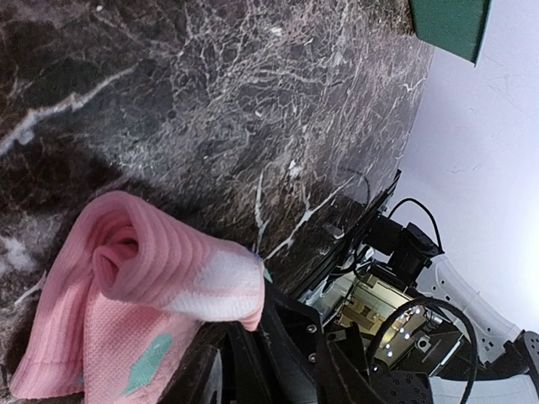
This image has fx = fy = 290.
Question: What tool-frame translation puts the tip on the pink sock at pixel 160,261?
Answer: 3.0 centimetres to the left, 3.9 centimetres up and 0.1 centimetres forward.

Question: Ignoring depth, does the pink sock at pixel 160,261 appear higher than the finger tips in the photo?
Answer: Yes.

